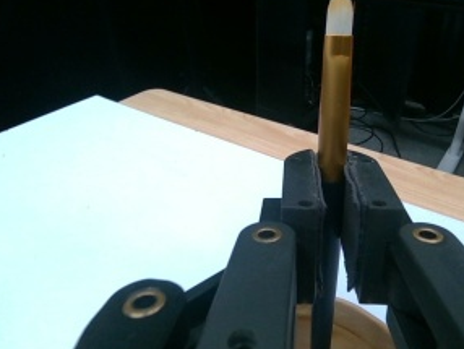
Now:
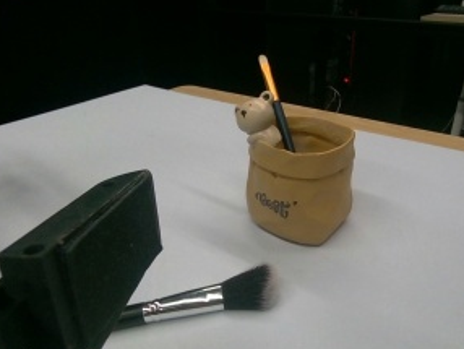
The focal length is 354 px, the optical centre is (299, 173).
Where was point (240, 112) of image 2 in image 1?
out of view
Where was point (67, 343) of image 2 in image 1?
on the gripper
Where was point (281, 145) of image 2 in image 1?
out of view
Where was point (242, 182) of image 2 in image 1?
hidden
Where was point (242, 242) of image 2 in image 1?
out of view
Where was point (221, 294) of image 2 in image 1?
out of view
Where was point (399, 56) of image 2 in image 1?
[409, 26]
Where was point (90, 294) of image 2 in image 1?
on the gripper
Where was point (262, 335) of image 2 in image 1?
out of view
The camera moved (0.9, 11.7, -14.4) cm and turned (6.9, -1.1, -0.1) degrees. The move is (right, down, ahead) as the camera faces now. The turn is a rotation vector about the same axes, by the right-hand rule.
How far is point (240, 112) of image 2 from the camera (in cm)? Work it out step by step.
Match in image 1: out of view, so can't triangulate
Depth ≈ 24.1 cm
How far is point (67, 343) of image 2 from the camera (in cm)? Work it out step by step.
Match in image 1: it moves with the camera, so can't triangulate
Depth ≈ 5.7 cm
